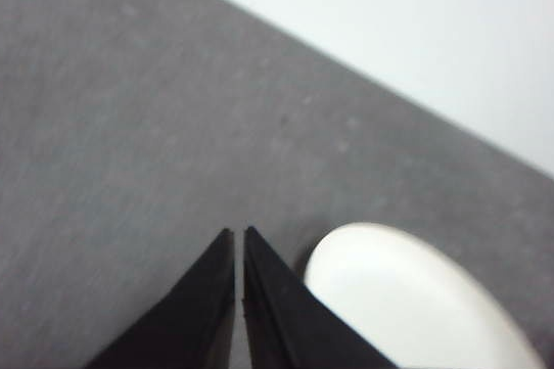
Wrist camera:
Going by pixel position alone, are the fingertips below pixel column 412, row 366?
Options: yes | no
no
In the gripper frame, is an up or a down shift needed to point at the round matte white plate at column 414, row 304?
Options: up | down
down
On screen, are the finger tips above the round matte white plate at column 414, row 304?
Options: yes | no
yes
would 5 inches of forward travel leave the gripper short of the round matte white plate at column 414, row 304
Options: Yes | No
Yes
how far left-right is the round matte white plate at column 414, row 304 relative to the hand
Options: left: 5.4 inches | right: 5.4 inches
right: 5.4 inches
